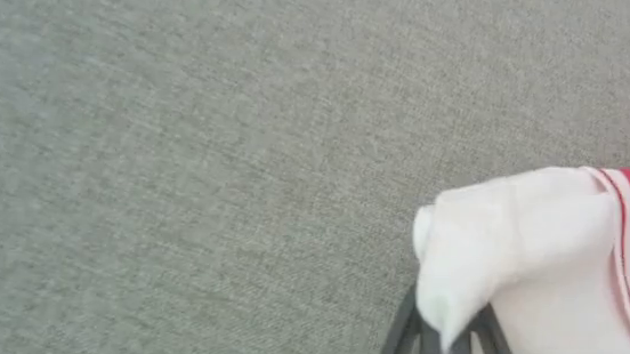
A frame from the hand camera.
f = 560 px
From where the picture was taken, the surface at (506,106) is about 8 inches away.
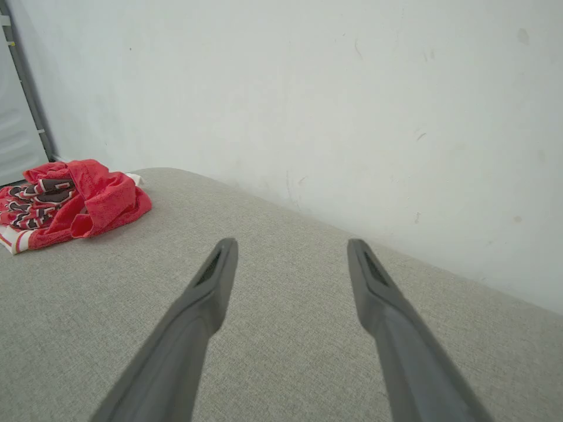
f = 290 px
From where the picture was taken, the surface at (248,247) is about 14 inches away.
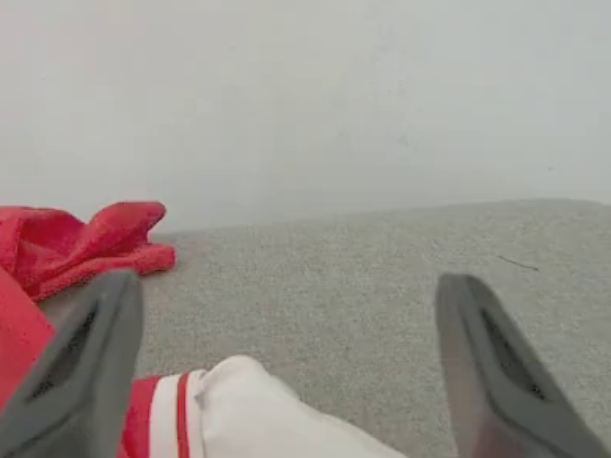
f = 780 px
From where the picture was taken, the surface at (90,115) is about 20 inches away.
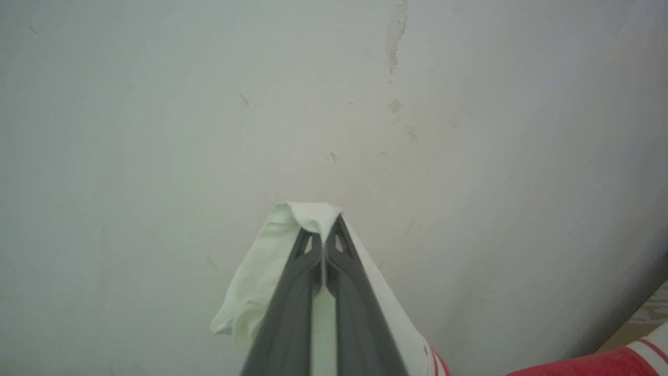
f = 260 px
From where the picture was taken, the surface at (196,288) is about 14 inches away.
